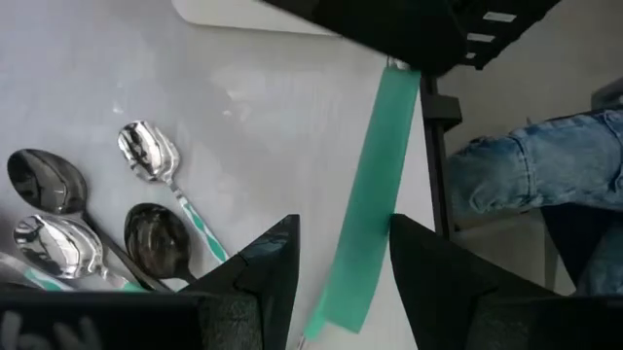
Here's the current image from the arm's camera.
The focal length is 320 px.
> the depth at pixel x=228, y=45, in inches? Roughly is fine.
12
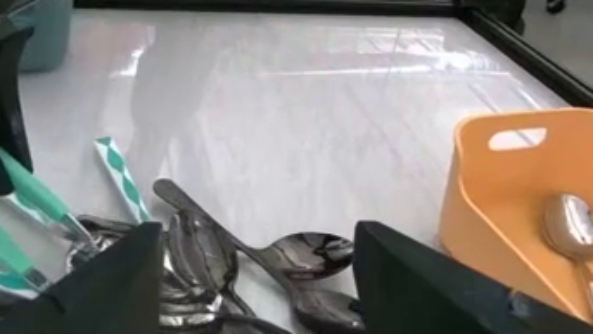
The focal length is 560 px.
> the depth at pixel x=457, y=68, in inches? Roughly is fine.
25
